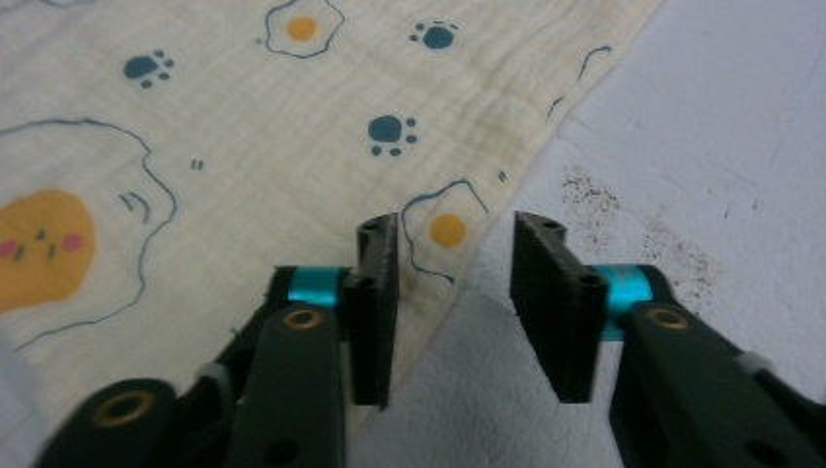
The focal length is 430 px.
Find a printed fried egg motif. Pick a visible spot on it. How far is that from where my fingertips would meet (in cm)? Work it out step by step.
Where the fingertips would meet: pixel (446, 258), depth ≈ 11.2 cm
Printed fried egg motif: pixel (304, 22), depth ≈ 15.5 cm
Ahead = object depth − fingertip depth = 15.5 − 11.2 = 4.3 cm
Right of the fingertips ≈ -4.8 cm
Down from the fingertips ≈ -8.4 cm
Straight-line distance = √(ahead² + right² + down²) = √(4.3² + (-4.8)² + (-8.4)²) = 10.6 cm
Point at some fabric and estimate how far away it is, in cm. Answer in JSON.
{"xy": [223, 127], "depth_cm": 13.3}
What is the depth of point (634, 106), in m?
0.143
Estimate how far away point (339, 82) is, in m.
0.143
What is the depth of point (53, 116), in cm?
13.3
